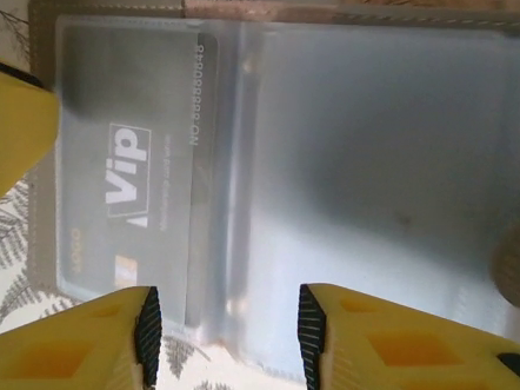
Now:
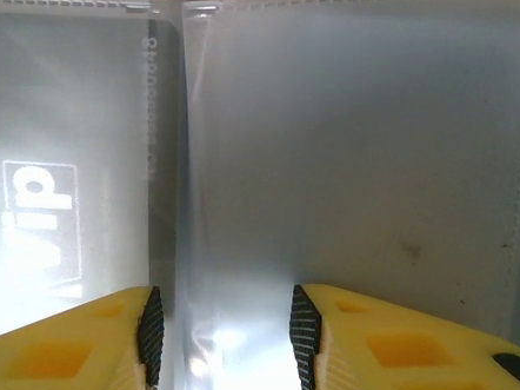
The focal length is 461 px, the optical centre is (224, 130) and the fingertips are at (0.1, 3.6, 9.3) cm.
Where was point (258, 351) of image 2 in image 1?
[282, 298]
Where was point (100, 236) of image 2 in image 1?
[162, 182]
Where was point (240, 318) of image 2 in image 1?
[268, 265]
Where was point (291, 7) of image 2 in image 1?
[317, 27]
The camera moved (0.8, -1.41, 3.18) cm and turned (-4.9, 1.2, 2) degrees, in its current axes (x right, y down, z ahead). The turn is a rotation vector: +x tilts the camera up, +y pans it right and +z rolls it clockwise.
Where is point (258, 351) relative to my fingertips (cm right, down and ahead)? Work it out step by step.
Same point in image 1: (282, 298)
Lens distortion: small
With the camera's turn undone = (282, 298) rotated by (4.9, -1.2, -2) degrees = (276, 252)
Disparity in y = 252 − 351 = -99 px
Pixels from centre = 252 − 130 = 122 px
Depth = (focal length × move down − pixels from centre × move ahead) ÷ disparity = (461 × (-1.41) − 122 × 3.18) ÷ (-99) = (-650.01 − 387.96) ÷ (-99) = -1037.97 ÷ (-99) = 10.5 cm
Right of the camera = (x − centre x) × depth ÷ focal length = (258 − 224) × 10.5 ÷ 461 = 0.8 cm
Down from the camera = (y − centre y) × depth ÷ focal length = (351 − 130) × 10.5 ÷ 461 = 5.0 cm
Offset = (right, down, depth) − fingertips = (0.8, 5.0, 10.5) − (0.1, 3.6, 9.3) = (0.7, 1.4, 1.2) cm
Between the fingers? no
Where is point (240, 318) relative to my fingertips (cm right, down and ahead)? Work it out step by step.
Same point in image 1: (268, 265)
Lens distortion: small
With the camera's turn undone = (268, 265) rotated by (4.9, -1.2, -2) degrees = (261, 222)
Disparity in y = 222 − 318 = -96 px
Pixels from centre = 222 − 130 = 92 px
Depth = (focal length × move down − pixels from centre × move ahead) ÷ disparity = (461 × (-1.41) − 92 × 3.18) ÷ (-96) = (-650.01 − 292.56) ÷ (-96) = -942.57 ÷ (-96) = 9.8 cm
Right of the camera = (x − centre x) × depth ÷ focal length = (240 − 224) × 9.8 ÷ 461 = 0.3 cm
Down from the camera = (y − centre y) × depth ÷ focal length = (318 − 130) × 9.8 ÷ 461 = 4.0 cm
Offset = (right, down, depth) − fingertips = (0.3, 4.0, 9.8) − (0.1, 3.6, 9.3) = (0.2, 0.4, 0.5) cm
Between the fingers? yes
